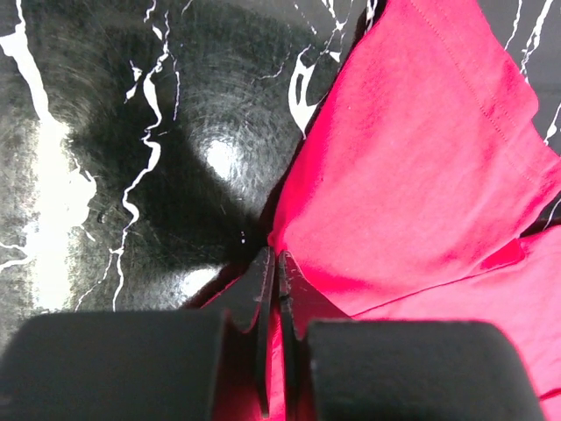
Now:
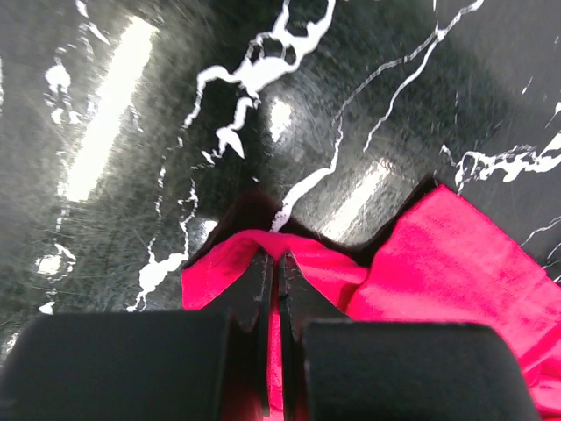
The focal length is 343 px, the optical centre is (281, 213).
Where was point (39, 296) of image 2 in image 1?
out of view
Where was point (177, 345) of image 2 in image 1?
on the gripper
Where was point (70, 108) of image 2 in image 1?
out of view
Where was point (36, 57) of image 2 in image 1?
out of view
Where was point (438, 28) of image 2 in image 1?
[113, 248]
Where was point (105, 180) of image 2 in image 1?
out of view
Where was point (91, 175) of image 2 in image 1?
out of view
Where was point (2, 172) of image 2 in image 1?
out of view
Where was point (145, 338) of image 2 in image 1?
on the gripper
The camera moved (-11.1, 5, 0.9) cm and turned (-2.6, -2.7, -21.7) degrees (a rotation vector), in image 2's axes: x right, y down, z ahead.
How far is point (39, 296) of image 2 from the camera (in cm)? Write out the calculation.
Match in image 1: out of view, so can't triangulate
Depth by eye ≈ 14.9 cm
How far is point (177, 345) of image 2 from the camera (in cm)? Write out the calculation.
Match in image 1: it moves with the camera, so can't triangulate
Depth by eye ≈ 4.1 cm
